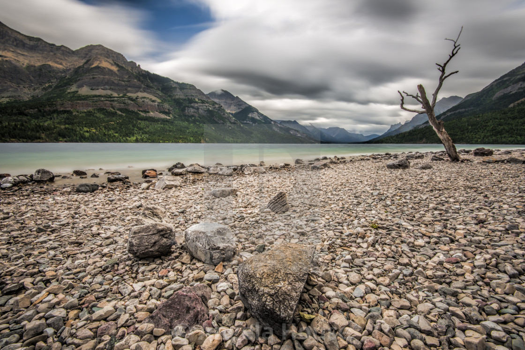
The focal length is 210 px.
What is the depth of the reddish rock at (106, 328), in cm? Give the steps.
Endpoints: (97, 330), (116, 327)
Physical size ≈ 27.7 cm
Size in the image = √((116 − 97)² + (330 − 327)²) = 19 px
Distance = focal length × physical size ÷ size in the image = 210 × 27.7 ÷ 19 = 306.2 cm
